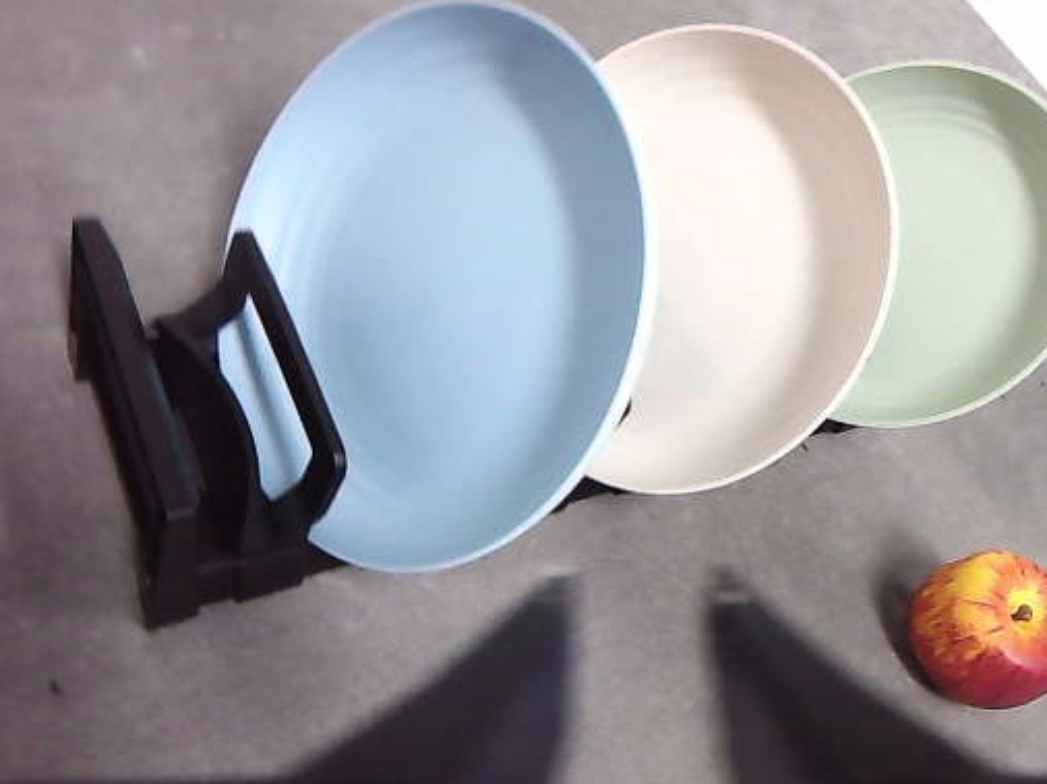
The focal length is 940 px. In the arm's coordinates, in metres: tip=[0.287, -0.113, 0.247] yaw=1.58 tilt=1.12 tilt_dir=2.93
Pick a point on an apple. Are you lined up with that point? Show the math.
Apple: at (998, 629)
Going straight down, the gripper lands: below the picture
Gap right in the picture ≈ 0.259 m
Gap up in the picture ≈ 0.140 m
Picture right, in the arm's axes = (cos(yaw), sin(yaw)) = (cos(1.58), sin(1.58)) = (-0.009, 1.000)
Picture up, in the arm's axes = (-sin(yaw), cos(yaw)) = (-1.000, -0.009)
Move = gap right × picture right + gap up × picture up = 0.259 × (-0.009, 1.000) + 0.140 × (-1.000, -0.009) = (-0.142, 0.258) m
Goal = tip + move = (0.287, -0.113) + (-0.142, 0.258) = (0.145, 0.145) m
Length of the move = √((-0.142)² + 0.258²) = 0.294 m
Lined up (within 0.02 m)? 0.294 ≥ 0.02, so no
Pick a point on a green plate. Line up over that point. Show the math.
Green plate: at (979, 236)
Going straight down, the gripper lands: below the picture
Gap right in the picture ≈ 0.247 m
Gap up in the picture ≈ 0.333 m
Picture right, in the arm's axes = (cos(yaw), sin(yaw)) = (cos(1.58), sin(1.58)) = (-0.009, 1.000)
Picture up, in the arm's axes = (-sin(yaw), cos(yaw)) = (-1.000, -0.009)
Move = gap right × picture right + gap up × picture up = 0.247 × (-0.009, 1.000) + 0.333 × (-1.000, -0.009) = (-0.335, 0.244) m
Goal = tip + move = (0.287, -0.113) + (-0.335, 0.244) = (-0.048, 0.131) m
Length of the move = √((-0.335)² + 0.244²) = 0.414 m
Lined up to begin with (within 0.02 m)? 0.414 ≥ 0.02, so no
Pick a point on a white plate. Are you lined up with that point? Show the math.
White plate: at (760, 253)
Going straight down, the gripper lands: below the picture
Gap right in the picture ≈ 0.104 m
Gap up in the picture ≈ 0.248 m
Picture right, in the arm's axes = (cos(yaw), sin(yaw)) = (cos(1.58), sin(1.58)) = (-0.009, 1.000)
Picture up, in the arm's axes = (-sin(yaw), cos(yaw)) = (-1.000, -0.009)
Move = gap right × picture right + gap up × picture up = 0.104 × (-0.009, 1.000) + 0.248 × (-1.000, -0.009) = (-0.249, 0.102) m
Goal = tip + move = (0.287, -0.113) + (-0.249, 0.102) = (0.038, -0.011) m
Length of the move = √((-0.249)² + 0.102²) = 0.269 m
Lined up (within 0.02 m)? 0.269 ≥ 0.02, so no
